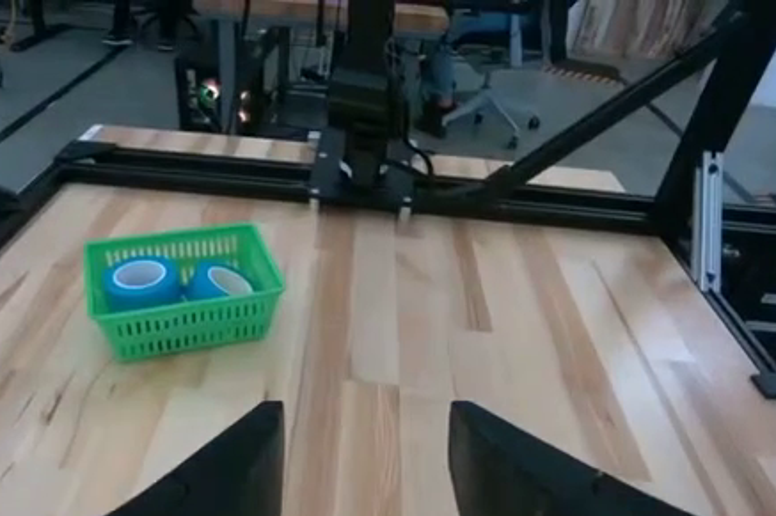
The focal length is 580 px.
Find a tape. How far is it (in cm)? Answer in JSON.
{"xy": [142, 282], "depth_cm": 47.9}
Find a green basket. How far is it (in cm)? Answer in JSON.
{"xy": [182, 327], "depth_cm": 45.4}
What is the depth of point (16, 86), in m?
3.49
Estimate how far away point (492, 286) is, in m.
0.58
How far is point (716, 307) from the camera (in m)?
0.57
